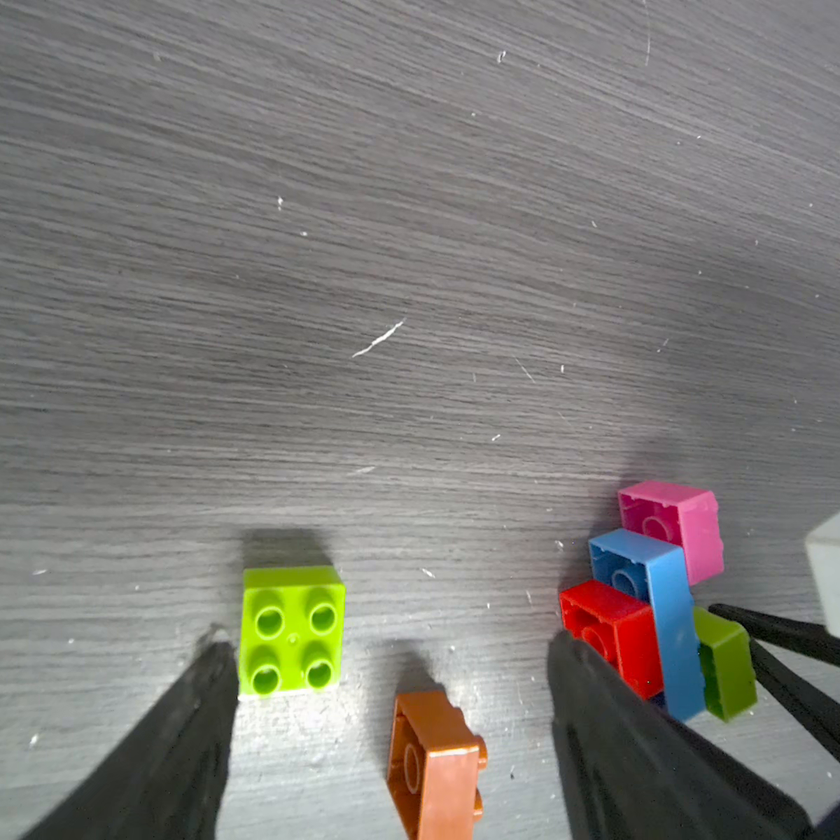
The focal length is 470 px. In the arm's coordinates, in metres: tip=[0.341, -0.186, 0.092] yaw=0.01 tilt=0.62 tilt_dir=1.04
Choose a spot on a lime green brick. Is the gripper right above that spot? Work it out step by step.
Lime green brick: at (293, 631)
Going straight down, the gripper lands at: (326, 592)
Gap right in the picture ≈ -0.010 m
Gap up in the picture ≈ -0.010 m
Picture right, in the arm's axes = (cos(yaw), sin(yaw)) = (cos(0.01), sin(0.01)) = (1.000, 0.010)
Picture up, in the arm's axes = (-sin(yaw), cos(yaw)) = (-0.010, 1.000)
Move = gap right × picture right + gap up × picture up = -0.010 × (1.000, 0.010) + (-0.010) × (-0.010, 1.000) = (-0.010, -0.010) m
Goal = tip + move = (0.341, -0.186) + (-0.010, -0.010) = (0.331, -0.196) m
Length of the move = √((-0.010)² + (-0.010)²) = 0.014 m
Lined up (within 0.02 m)? 0.014 < 0.02, so yes
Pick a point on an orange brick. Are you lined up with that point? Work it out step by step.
Orange brick: at (434, 772)
Going straight down, the gripper lands at: (326, 592)
Gap right in the picture ≈ 0.031 m
Gap up in the picture ≈ -0.052 m
Picture right, in the arm's axes = (cos(yaw), sin(yaw)) = (cos(0.01), sin(0.01)) = (1.000, 0.010)
Picture up, in the arm's axes = (-sin(yaw), cos(yaw)) = (-0.010, 1.000)
Move = gap right × picture right + gap up × picture up = 0.031 × (1.000, 0.010) + (-0.052) × (-0.010, 1.000) = (0.032, -0.052) m
Goal = tip + move = (0.341, -0.186) + (0.032, -0.052) = (0.373, -0.238) m
Length of the move = √(0.032² + (-0.052)²) = 0.061 m
Lined up (within 0.02 m)? 0.061 ≥ 0.02, so no
